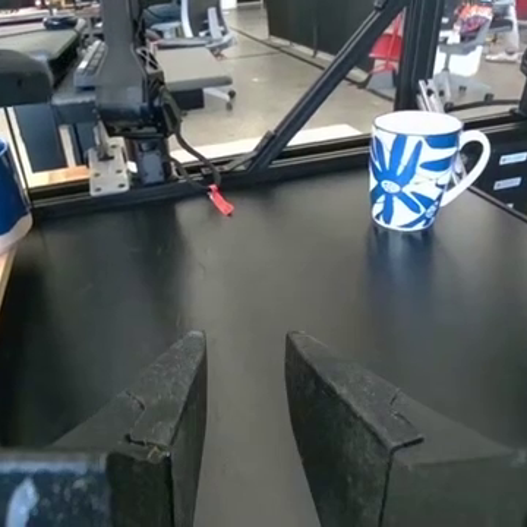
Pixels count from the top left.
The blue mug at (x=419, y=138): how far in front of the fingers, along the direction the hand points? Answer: 354 millimeters
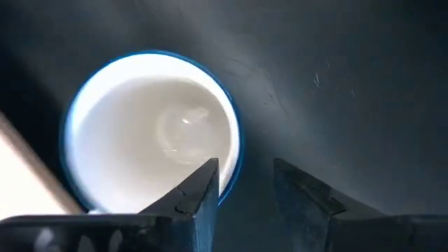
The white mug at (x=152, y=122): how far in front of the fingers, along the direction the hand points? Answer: 71 millimeters
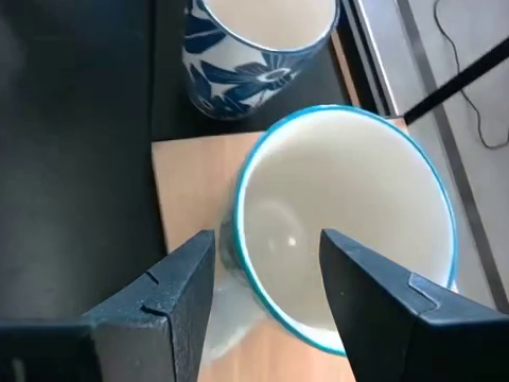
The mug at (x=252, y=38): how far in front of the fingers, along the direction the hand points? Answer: 104 millimeters
